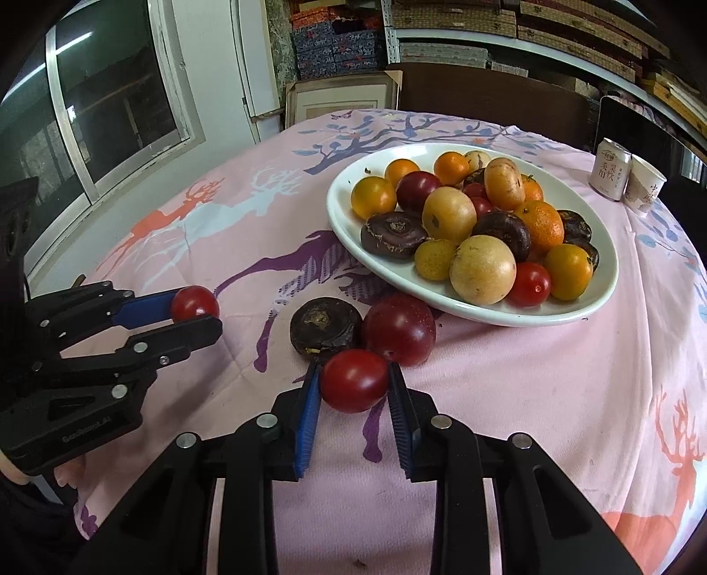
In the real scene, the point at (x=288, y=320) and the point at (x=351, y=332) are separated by 56 mm, point to point.
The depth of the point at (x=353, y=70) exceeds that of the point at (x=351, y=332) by 892 mm.
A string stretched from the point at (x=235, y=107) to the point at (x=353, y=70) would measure 633 mm.
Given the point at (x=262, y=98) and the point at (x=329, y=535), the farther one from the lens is the point at (x=262, y=98).
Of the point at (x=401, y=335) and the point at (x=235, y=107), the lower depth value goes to the point at (x=401, y=335).
